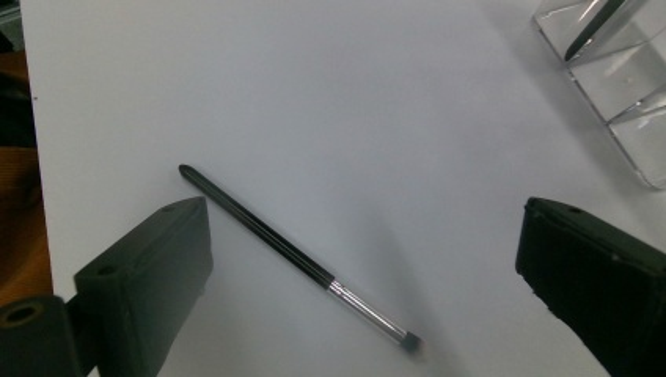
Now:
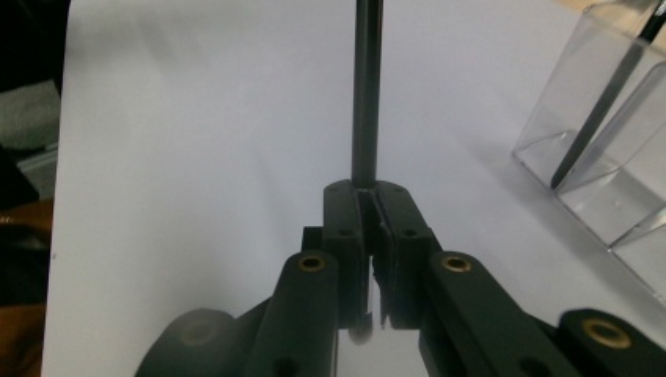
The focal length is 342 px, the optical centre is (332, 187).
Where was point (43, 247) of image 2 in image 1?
[24, 96]
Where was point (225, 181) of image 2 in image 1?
[213, 29]
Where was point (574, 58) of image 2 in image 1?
out of view
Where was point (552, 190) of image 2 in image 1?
[565, 62]
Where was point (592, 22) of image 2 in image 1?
out of view
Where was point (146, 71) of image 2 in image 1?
out of view
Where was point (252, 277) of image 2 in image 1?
[242, 130]
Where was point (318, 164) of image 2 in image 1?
[315, 16]
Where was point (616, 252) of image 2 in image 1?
[613, 129]
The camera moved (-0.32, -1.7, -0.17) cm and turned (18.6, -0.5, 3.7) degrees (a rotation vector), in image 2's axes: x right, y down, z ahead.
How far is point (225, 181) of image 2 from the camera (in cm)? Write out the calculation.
Same point in image 1: (213, 29)
Lens distortion: small
With the camera's turn undone = (213, 29) rotated by (-18.6, 0.5, -3.7) degrees = (220, 157)
Parallax in y = 157 - 181 = -24 px
Pixels from centre = 157 - 187 = -30 px
Depth = (focal length * move down - pixels from centre * move ahead) / parallax = (342 * (-1.7) - (-30) * (-0.17)) / (-24) = (-581.4 - 5.1) / (-24) = -586.5 / (-24) = 24.4 cm
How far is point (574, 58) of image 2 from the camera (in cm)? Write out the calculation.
Same point in image 1: out of view, so can't triangulate
Depth ~ 17.4 cm
